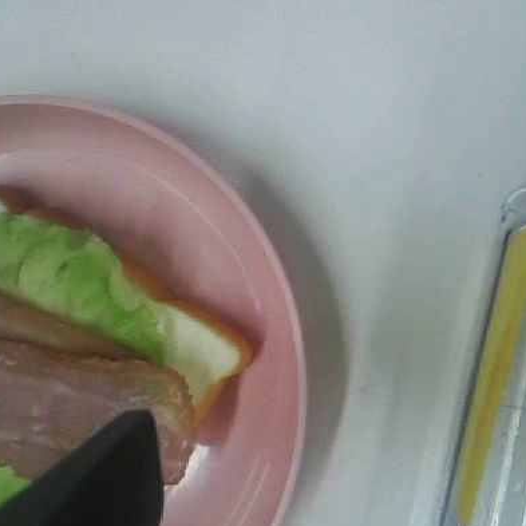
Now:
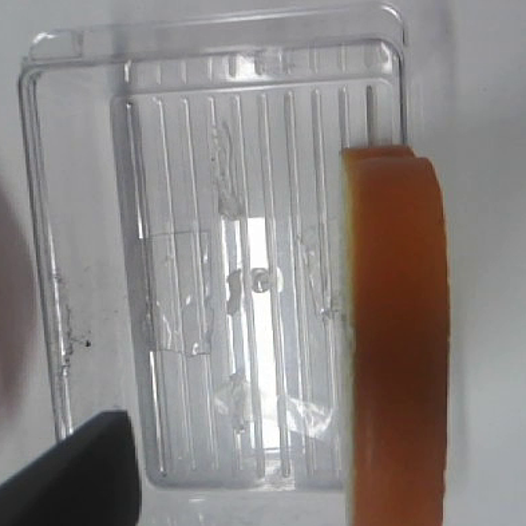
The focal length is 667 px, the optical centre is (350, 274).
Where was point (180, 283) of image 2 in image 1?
[512, 466]
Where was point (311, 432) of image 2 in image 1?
out of view
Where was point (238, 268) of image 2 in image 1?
out of view
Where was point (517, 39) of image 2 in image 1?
out of view
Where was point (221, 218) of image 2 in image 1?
out of view
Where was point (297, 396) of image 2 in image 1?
out of view
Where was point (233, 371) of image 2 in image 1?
out of view
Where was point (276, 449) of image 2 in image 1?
out of view
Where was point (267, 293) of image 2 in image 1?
out of view
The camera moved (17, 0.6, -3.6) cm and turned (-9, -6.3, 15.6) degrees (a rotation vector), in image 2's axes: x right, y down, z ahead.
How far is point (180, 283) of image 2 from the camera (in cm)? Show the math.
In image 1: (512, 466)
Lens distortion: small
Corrected for the turn = (512, 466) rotated by (9, 6.3, -15.6) degrees = (618, 302)
Disparity in x = 618 - 180 = 438 px
Pixels from centre = 618 - 350 = 268 px
Depth = (focal length * move right - pixels from centre * move ahead) / disparity = (667 * 17 - 268 * (-3.6)) / 438 = (11339 - (-964.8)) / 438 = 12303.8 / 438 = 28.1 cm
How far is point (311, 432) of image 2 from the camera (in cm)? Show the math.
In image 1: out of view, so can't triangulate
Depth by eye ~ 28.2 cm
